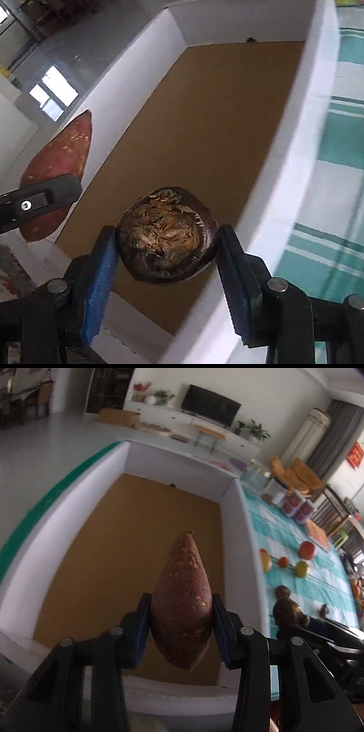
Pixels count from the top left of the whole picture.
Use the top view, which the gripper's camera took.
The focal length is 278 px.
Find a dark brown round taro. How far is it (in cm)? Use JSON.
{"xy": [167, 241], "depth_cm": 10.0}
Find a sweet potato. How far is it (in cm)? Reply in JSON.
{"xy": [59, 153], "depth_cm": 16.9}
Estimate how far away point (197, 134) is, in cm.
36.5
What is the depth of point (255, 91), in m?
0.357
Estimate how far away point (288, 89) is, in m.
0.329
